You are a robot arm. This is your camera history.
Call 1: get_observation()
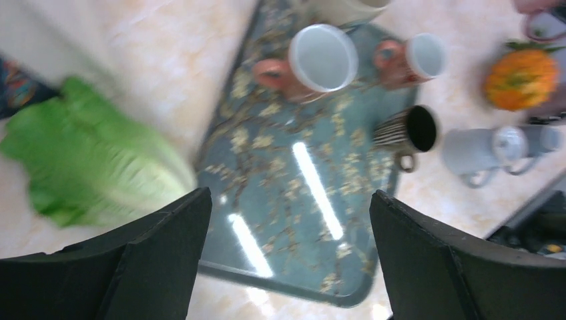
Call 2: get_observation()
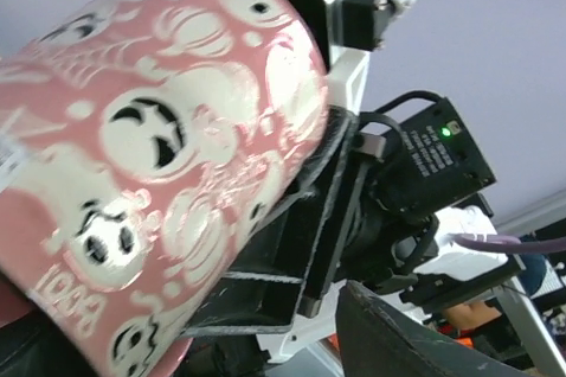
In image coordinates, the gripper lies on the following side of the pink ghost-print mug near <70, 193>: right.
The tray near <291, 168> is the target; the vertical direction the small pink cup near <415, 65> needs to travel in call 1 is down.
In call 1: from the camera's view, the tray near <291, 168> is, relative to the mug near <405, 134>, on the left.
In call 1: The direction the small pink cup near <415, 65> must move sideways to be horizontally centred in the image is left.
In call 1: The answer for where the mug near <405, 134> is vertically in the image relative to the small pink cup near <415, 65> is down.
